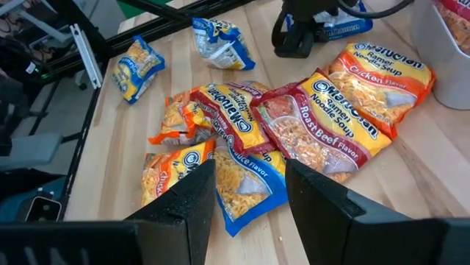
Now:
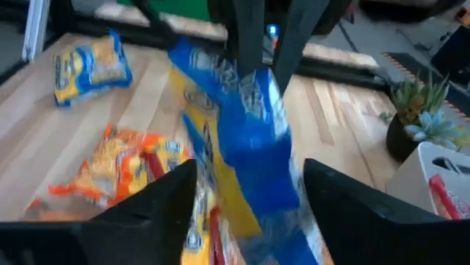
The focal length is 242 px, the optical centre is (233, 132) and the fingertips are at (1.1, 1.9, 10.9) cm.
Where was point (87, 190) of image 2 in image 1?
[170, 134]
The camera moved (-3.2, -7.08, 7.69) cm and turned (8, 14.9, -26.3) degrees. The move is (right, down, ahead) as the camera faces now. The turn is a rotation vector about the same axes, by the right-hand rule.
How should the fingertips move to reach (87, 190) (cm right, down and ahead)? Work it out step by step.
Same point in image 1: (170, 134)
Lens distortion: small
Corrected for the turn = (170, 134) rotated by (-8, -14.9, 26.3) degrees = (97, 122)
Disparity in y = 122 - 190 = -68 px
Pixels from centre = 122 - 132 = -10 px
Depth = (focal length * move down - pixels from centre * move ahead) / disparity = (242 * (-7.08) - (-10) * 7.69) / (-68) = (-1713.36 - (-76.9)) / (-68) = -1636.46 / (-68) = 24.1 cm
Right of the camera ≈ -14.9 cm
Down from the camera ≈ 5.8 cm
Offset = (right, down, depth) - fingertips = (-14.9, 5.8, 24.1) - (1.1, 1.9, 10.9) = (-16.0, 3.9, 13.2) cm
Would closing now pinch that exact spot? no
